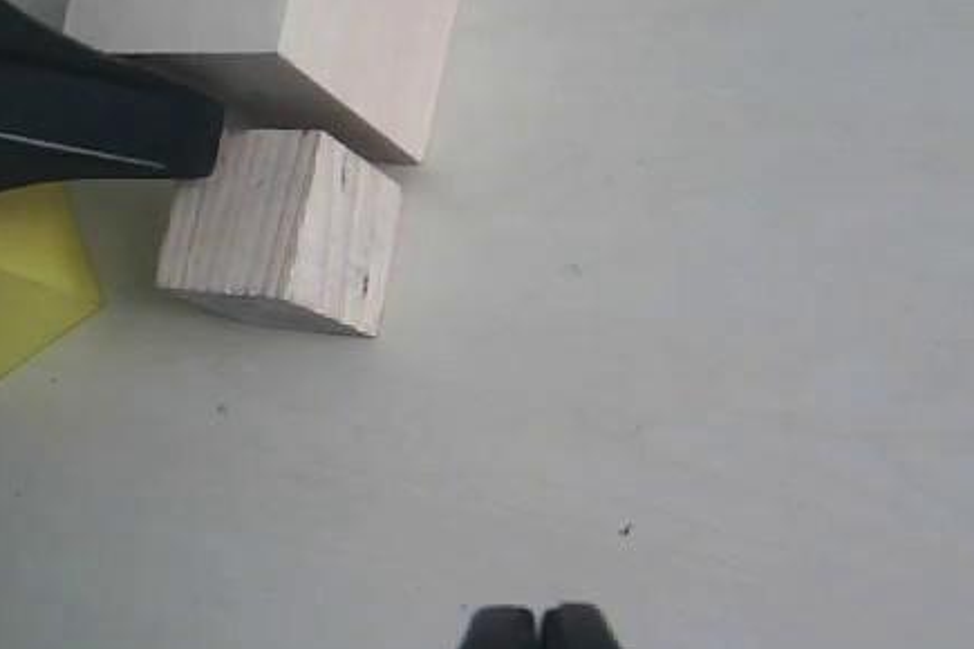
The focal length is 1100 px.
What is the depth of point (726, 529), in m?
0.29
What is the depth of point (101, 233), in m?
0.40
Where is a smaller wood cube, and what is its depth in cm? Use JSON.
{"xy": [283, 240], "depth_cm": 30.6}
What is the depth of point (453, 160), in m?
0.35
